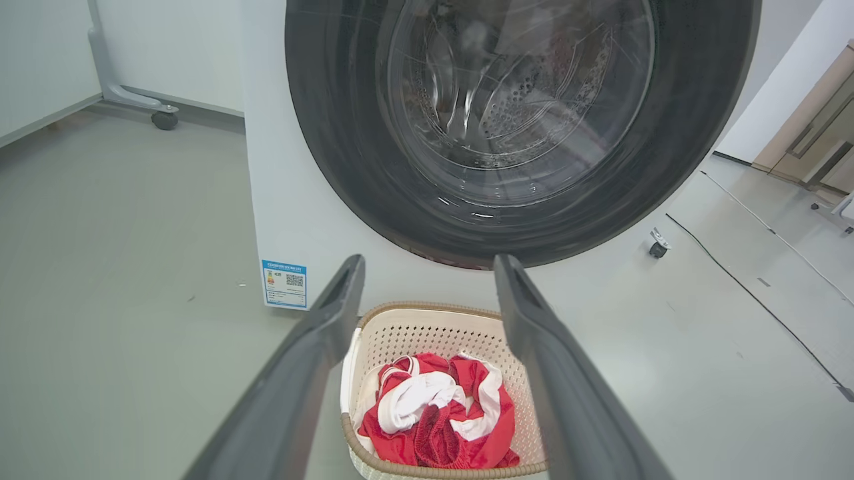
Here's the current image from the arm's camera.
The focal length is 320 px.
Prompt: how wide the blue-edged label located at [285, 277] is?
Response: 7.3 cm

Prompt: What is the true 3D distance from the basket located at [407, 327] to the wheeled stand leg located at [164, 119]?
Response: 112.5 cm

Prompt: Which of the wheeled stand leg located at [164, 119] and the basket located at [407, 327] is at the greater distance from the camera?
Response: the wheeled stand leg

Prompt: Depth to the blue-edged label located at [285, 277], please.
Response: 53.8 cm

